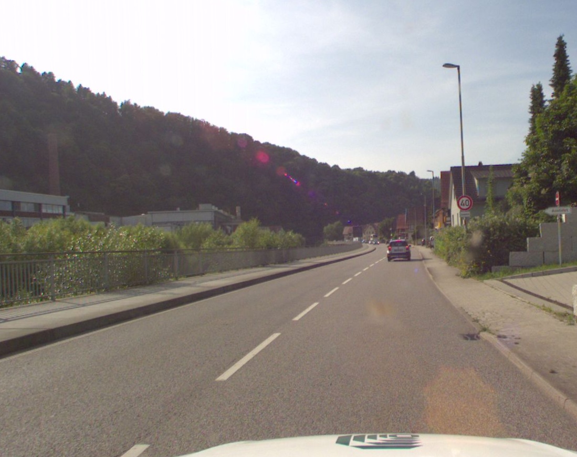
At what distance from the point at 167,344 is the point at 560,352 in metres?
5.70

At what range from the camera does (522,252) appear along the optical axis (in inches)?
674

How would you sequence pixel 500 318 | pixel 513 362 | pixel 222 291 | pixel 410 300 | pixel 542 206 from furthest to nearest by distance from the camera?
pixel 542 206, pixel 222 291, pixel 410 300, pixel 500 318, pixel 513 362

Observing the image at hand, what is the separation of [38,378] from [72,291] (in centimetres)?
1162

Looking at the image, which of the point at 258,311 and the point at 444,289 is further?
the point at 444,289

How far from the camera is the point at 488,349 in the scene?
21.8 ft

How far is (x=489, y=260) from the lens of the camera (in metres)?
17.9

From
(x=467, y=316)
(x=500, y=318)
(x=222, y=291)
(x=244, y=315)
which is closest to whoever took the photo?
(x=500, y=318)

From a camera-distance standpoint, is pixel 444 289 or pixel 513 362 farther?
pixel 444 289

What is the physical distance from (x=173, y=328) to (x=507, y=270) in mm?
11877

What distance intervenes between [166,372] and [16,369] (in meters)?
2.00

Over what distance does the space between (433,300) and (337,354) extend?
660cm

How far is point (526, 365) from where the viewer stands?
5.44 meters

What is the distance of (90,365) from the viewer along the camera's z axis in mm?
7021

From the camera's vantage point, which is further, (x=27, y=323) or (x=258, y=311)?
(x=258, y=311)

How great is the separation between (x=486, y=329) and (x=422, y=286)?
29.1 ft

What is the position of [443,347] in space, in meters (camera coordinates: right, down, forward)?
(2.27, 1.69, 7.03)

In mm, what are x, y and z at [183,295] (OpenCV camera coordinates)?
(-2749, 1835, 14728)

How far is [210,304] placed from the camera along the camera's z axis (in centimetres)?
1382

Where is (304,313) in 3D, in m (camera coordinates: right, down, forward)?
(0.43, 1.83, 11.11)

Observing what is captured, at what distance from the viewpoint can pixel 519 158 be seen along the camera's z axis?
20.9 m

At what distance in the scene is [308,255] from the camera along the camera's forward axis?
150ft

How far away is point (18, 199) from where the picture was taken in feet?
282
